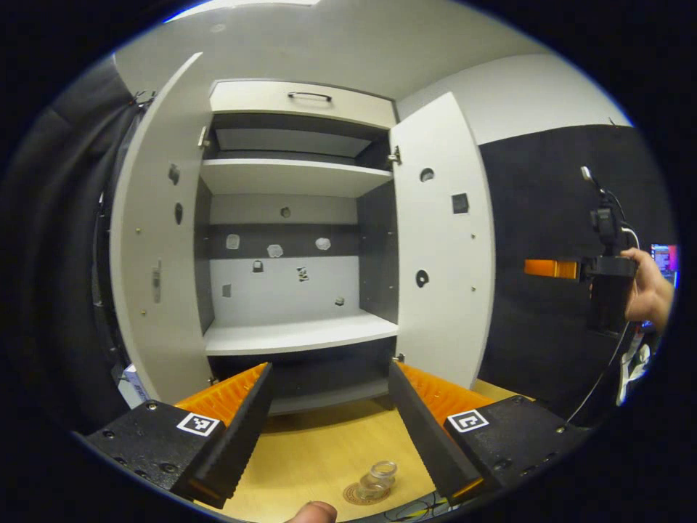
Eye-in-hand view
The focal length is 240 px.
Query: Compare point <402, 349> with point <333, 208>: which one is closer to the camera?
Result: point <402, 349>
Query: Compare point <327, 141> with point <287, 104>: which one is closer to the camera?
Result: point <287, 104>
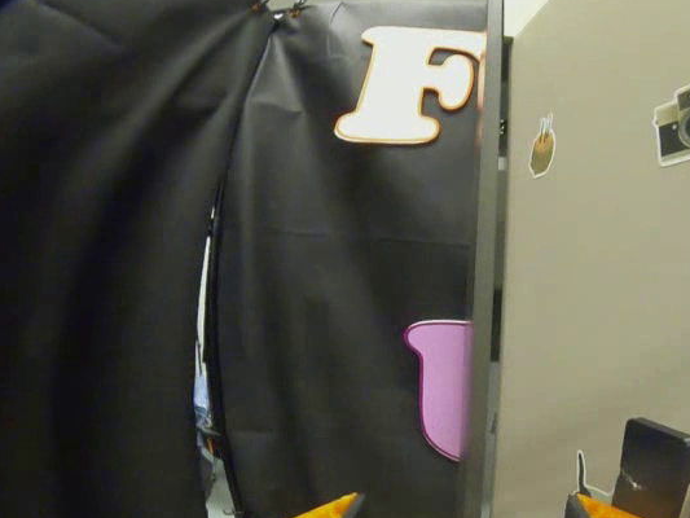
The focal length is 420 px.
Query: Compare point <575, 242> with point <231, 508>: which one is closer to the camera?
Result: point <575, 242>
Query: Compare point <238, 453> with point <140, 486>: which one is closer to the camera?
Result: point <140, 486>
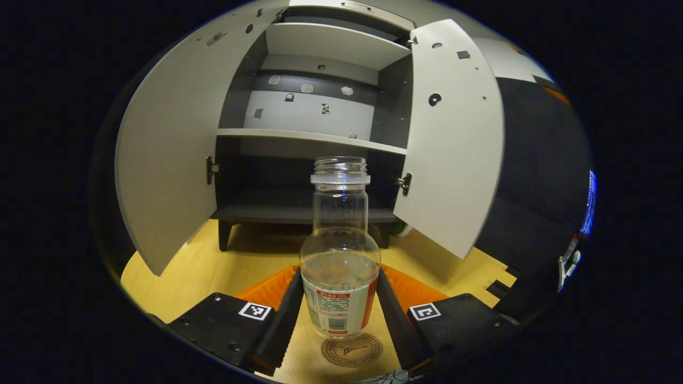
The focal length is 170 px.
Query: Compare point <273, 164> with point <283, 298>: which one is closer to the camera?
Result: point <283, 298>
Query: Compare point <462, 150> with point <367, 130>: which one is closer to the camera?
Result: point <462, 150>
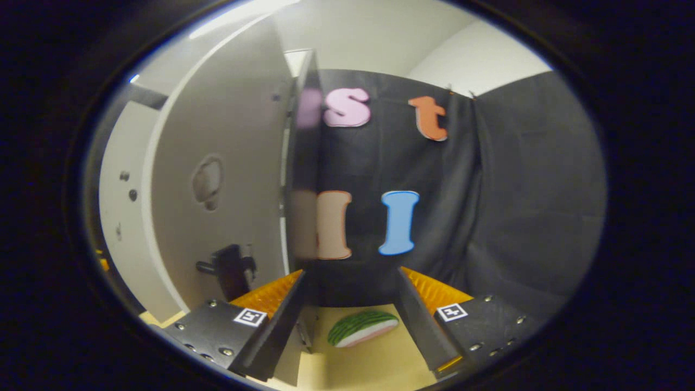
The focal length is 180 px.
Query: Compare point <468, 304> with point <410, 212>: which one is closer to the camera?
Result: point <468, 304>
